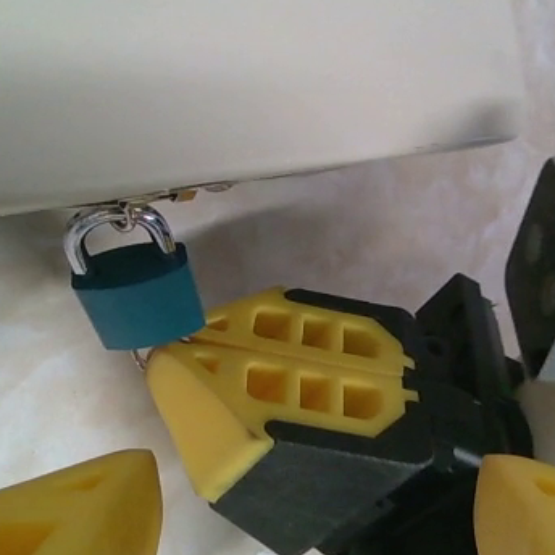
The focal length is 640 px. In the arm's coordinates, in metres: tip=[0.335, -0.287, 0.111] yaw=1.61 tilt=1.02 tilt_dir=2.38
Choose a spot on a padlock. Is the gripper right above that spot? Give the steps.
Padlock: pixel (136, 289)
Spot straight below the gripper: (26, 436)
Error right in the image ~ 0.003 m
Error up in the image ~ 0.034 m
Image right, in the arm's axes = (cos(yaw), sin(yaw)) = (cos(1.61), sin(1.61)) = (-0.039, 0.999)
Image up, in the arm's axes = (-sin(yaw), cos(yaw)) = (-0.999, -0.039)
Move = error right * image right + error up * image up = 0.003 * (-0.039, 0.999) + 0.034 * (-0.999, -0.039) = (-0.034, 0.002) m
Goal = tip + move = (0.335, -0.287) + (-0.034, 0.002) = (0.301, -0.285) m
Distance to move = sqrt((-0.034)**2 + 0.002**2) = 0.034 m
Lined up (within 0.02 m)? 0.034 >= 0.02, so no
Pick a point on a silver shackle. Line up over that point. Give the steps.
Silver shackle: pixel (125, 216)
Spot straight below the gripper: (26, 436)
Error right in the image ~ -0.001 m
Error up in the image ~ 0.049 m
Image right, in the arm's axes = (cos(yaw), sin(yaw)) = (cos(1.61), sin(1.61)) = (-0.039, 0.999)
Image up, in the arm's axes = (-sin(yaw), cos(yaw)) = (-0.999, -0.039)
Move = error right * image right + error up * image up = -0.001 * (-0.039, 0.999) + 0.049 * (-0.999, -0.039) = (-0.049, -0.003) m
Goal = tip + move = (0.335, -0.287) + (-0.049, -0.003) = (0.286, -0.290) m
Distance to move = sqrt((-0.049)**2 + (-0.003)**2) = 0.049 m
Already lined up (within 0.02 m)? 0.049 >= 0.02, so no
